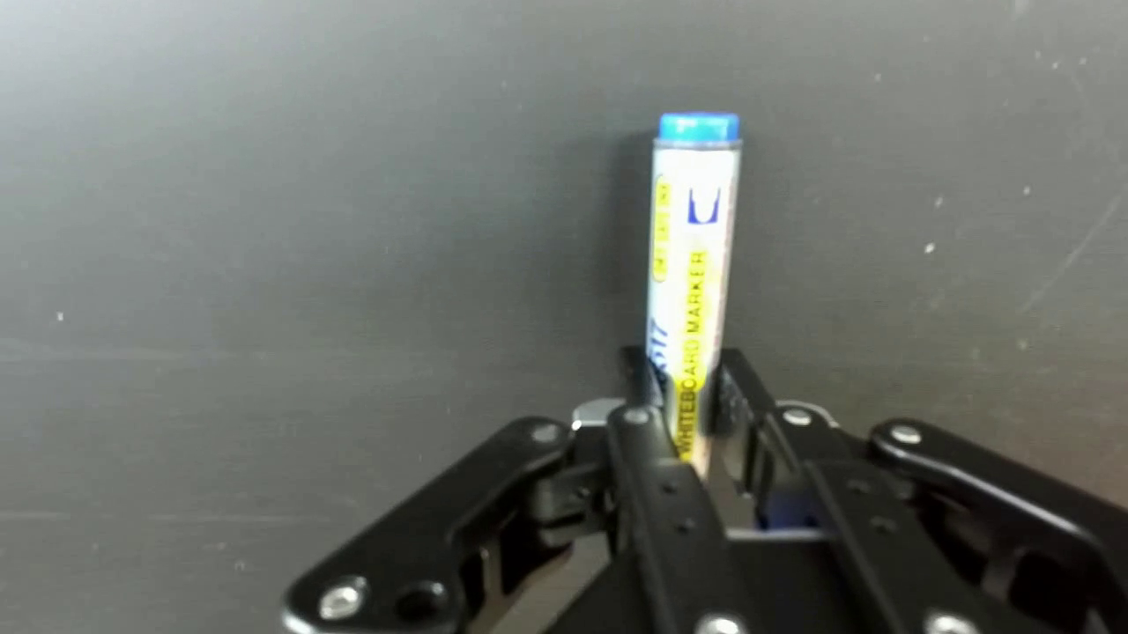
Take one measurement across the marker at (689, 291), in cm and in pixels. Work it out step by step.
Actual size ≈ 1.8 cm
Endpoints: (647, 290), (726, 293)
Size in pixels = √((726 − 647)² + (293 − 290)²) = 79 px
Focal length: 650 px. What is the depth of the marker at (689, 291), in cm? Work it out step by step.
Distance from the camera = focal length × actual size ÷ size in pixels = 650 × 1.8 ÷ 79 = 14.8 cm
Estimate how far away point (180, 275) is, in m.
0.171
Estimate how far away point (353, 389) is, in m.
0.188
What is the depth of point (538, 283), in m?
0.178
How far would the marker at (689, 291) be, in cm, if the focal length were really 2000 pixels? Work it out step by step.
Distance from the camera = focal length × actual size ÷ size in pixels = 2000 × 1.8 ÷ 79 = 45.6 cm
